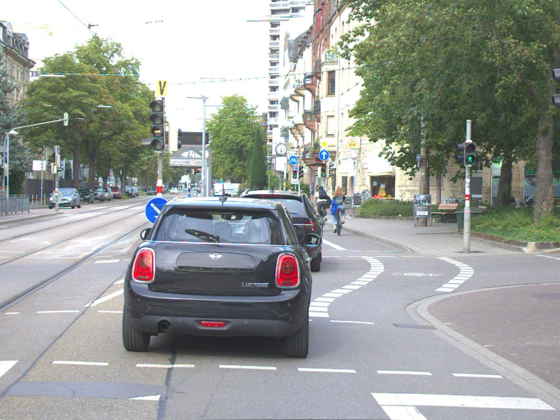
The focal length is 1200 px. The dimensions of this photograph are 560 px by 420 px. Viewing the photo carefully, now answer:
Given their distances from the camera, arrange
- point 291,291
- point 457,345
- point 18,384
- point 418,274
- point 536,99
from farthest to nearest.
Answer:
point 536,99
point 418,274
point 457,345
point 291,291
point 18,384

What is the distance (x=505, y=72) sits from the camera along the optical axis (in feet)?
110

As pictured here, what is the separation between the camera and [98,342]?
11516mm

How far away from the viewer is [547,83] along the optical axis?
32.3 metres

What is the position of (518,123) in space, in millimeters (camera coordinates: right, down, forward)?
(7753, -2778, 38870)

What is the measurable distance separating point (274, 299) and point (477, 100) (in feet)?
92.6

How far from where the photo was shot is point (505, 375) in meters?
10.6

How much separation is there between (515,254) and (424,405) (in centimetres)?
2027

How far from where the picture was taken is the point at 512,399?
9.34 metres

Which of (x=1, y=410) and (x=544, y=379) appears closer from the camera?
(x=1, y=410)

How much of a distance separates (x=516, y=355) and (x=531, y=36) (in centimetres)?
2185

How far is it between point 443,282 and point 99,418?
13273mm

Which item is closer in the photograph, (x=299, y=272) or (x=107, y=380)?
(x=107, y=380)

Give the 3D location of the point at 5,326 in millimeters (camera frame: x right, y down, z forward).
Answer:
(-2944, 1234, 12895)

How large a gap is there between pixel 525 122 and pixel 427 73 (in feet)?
10.2

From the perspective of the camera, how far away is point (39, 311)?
14.3 meters

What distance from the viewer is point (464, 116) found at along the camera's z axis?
3643 cm

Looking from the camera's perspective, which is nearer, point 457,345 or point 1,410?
point 1,410

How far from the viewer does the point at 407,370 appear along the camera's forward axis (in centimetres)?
1068

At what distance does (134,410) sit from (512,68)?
26796mm

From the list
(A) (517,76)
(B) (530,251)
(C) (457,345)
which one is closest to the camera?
(C) (457,345)

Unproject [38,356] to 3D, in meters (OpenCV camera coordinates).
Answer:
(-2.13, 1.28, 10.57)

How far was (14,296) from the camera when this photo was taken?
1637 cm
